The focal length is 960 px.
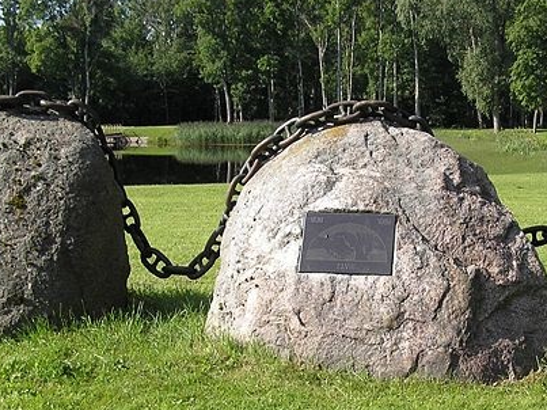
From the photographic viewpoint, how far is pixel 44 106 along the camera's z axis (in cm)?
756

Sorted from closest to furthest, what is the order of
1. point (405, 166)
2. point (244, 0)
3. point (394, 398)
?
point (394, 398) → point (405, 166) → point (244, 0)

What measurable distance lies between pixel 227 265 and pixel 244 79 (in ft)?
206

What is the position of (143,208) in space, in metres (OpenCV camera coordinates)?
(-2.52, 0.07, 19.04)

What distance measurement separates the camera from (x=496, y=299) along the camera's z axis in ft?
19.6

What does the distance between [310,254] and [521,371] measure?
155 centimetres

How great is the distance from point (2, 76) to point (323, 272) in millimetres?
75526

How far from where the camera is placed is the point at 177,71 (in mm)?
77105

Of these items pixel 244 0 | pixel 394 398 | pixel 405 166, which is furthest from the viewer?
pixel 244 0

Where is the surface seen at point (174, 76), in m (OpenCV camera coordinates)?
(-7.75, -10.13, 77.56)

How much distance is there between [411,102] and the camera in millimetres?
71393

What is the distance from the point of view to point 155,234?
14516 mm

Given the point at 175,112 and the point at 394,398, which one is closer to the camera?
the point at 394,398

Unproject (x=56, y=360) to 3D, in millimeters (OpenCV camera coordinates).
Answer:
(-1402, 1012, 6369)

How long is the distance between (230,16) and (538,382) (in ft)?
208

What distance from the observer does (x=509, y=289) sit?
6007 mm

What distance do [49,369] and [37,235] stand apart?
1164mm

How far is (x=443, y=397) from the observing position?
5540 mm

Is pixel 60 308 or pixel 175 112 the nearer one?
pixel 60 308

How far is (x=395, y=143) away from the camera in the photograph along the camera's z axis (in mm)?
6706

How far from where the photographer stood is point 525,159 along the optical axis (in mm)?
39240

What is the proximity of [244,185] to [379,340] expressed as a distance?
6.09 ft

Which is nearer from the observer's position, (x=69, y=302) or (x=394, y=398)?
(x=394, y=398)
